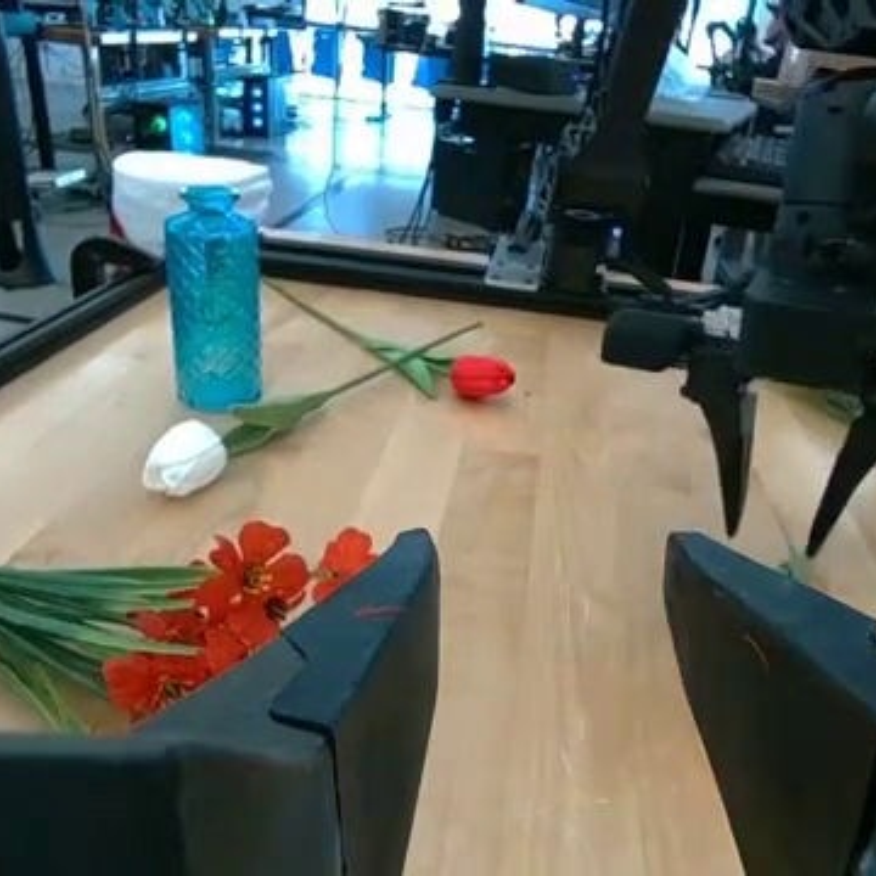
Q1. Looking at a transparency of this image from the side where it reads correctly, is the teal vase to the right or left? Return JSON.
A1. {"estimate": "left"}

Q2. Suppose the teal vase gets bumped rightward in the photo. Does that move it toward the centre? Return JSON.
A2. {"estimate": "yes"}

